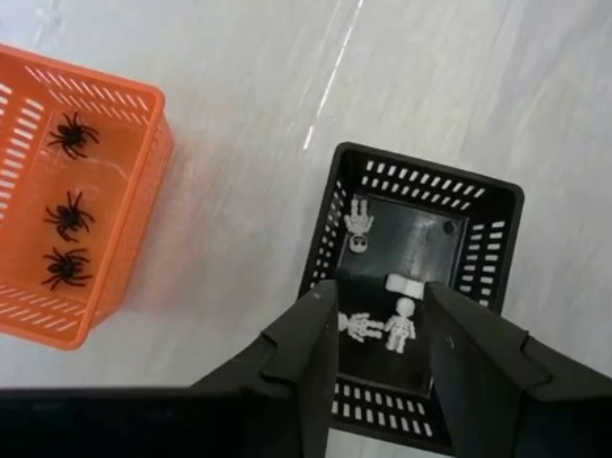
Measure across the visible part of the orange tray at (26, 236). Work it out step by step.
Physical size ≈ 15.1 cm
Opposite edges: (1, 330), (74, 65)
Size in the image = √((74 - 1)² + (330 - 65)²) = 275 px
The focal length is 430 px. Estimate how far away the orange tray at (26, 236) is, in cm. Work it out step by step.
Depth = focal length · physical size / size in the image = 430 · 15.1 / 275 = 23.6 cm
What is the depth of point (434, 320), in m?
0.093
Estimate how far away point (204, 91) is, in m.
0.299
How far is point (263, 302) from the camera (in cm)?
28.5
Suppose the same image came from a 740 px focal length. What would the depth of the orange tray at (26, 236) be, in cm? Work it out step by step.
Depth = focal length · physical size / size in the image = 740 · 15.1 / 275 = 40.6 cm
